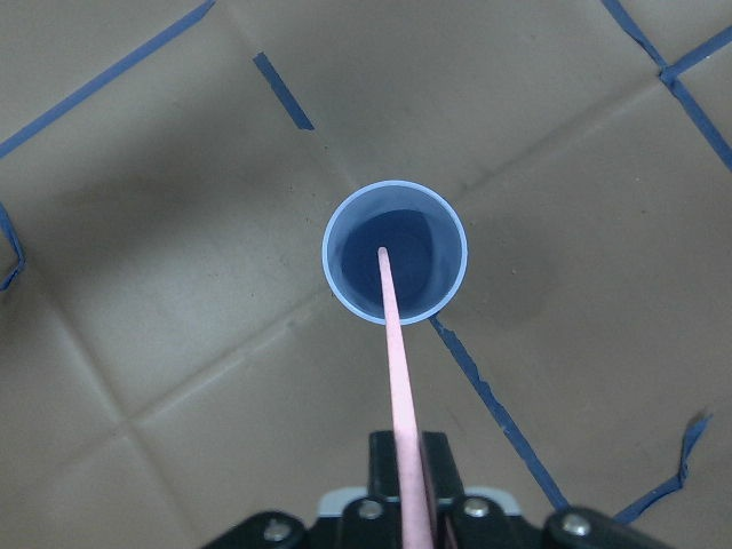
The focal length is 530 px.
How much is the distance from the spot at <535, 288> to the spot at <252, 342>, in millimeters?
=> In the real scene, the spot at <535, 288> and the spot at <252, 342> are separated by 214 millimeters, point to point.
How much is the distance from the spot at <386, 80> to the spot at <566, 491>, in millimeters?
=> In the real scene, the spot at <386, 80> and the spot at <566, 491> are separated by 329 millimeters, point to point.
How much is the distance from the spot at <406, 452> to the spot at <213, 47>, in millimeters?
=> In the real scene, the spot at <406, 452> and the spot at <213, 47> are separated by 374 millimeters, point to point.
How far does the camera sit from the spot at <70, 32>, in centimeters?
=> The spot at <70, 32> appears at a camera distance of 42.5 centimeters.
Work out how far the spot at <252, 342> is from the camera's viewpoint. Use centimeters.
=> From the lens, the spot at <252, 342> is about 39.8 centimeters away.
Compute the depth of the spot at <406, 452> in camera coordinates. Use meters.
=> From the viewpoint of this photo, the spot at <406, 452> is 0.151 meters away.
